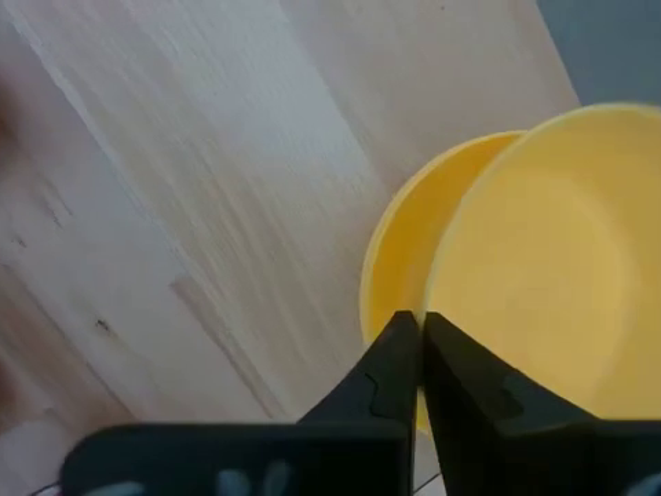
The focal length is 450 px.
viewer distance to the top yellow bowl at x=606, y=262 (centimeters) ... 14.1
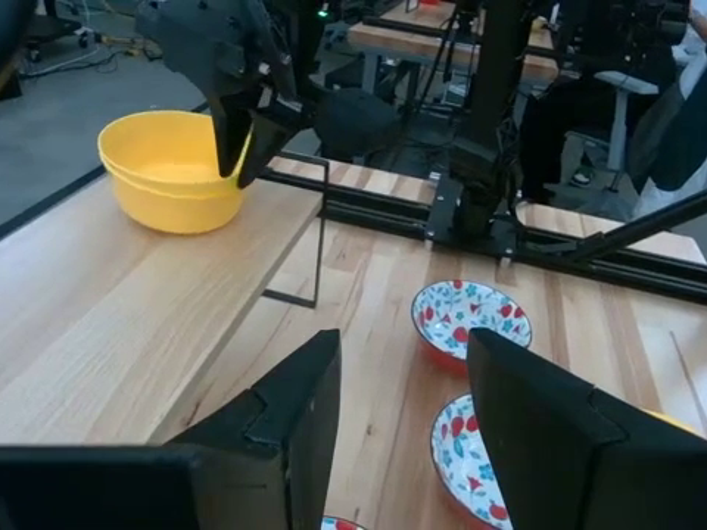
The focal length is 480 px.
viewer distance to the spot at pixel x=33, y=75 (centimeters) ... 330.1
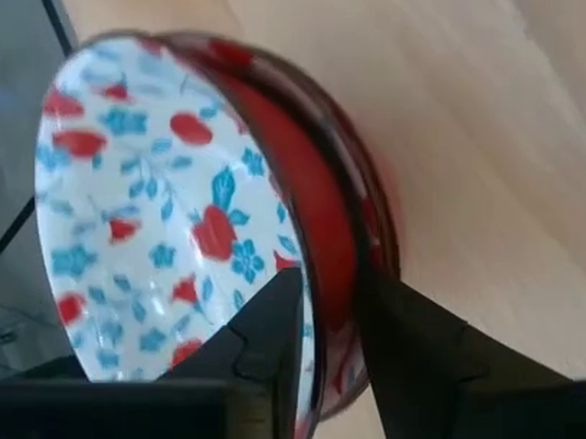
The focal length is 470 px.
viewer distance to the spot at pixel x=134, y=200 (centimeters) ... 15.9
